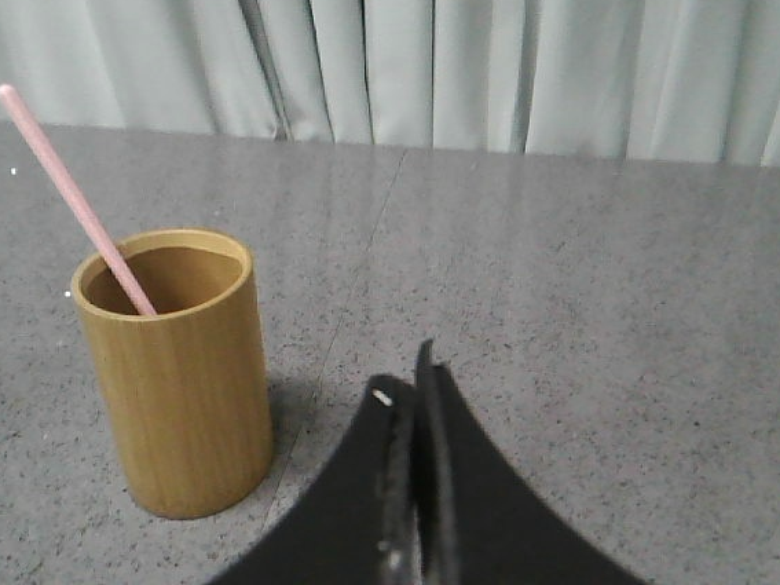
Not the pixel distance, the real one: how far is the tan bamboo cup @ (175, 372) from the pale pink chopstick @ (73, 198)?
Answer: ~96 millimetres.
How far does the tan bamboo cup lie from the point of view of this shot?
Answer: ~308 millimetres.
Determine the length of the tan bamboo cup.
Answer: ~149 millimetres.
